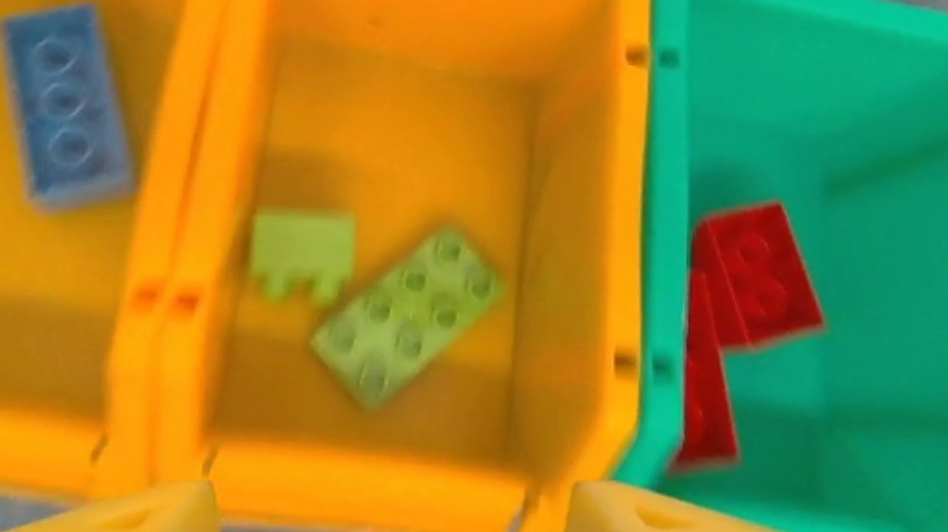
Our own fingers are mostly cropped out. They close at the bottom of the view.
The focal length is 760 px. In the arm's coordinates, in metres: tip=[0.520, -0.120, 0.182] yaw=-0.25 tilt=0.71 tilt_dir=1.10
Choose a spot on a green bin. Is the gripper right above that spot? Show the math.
Green bin: pixel (929, 158)
Where the gripper would land: (315, 464)
Error right in the picture ≈ 0.202 m
Error up in the picture ≈ 0.093 m
Picture right, in the arm's axes = (cos(yaw), sin(yaw)) = (cos(-0.25), sin(-0.25)) = (0.969, -0.247)
Picture up, in the arm's axes = (-sin(yaw), cos(yaw)) = (0.247, 0.969)
Move = error right · picture right + error up · picture up = 0.202 · (0.969, -0.247) + 0.093 · (0.247, 0.969) = (0.219, 0.040) m
Target = tip + move = (0.520, -0.120) + (0.219, 0.040) = (0.739, -0.080) m
Distance to move = √(0.219² + 0.040²) = 0.223 m
Lined up (within 0.02 m)? 0.223 ≥ 0.02, so no
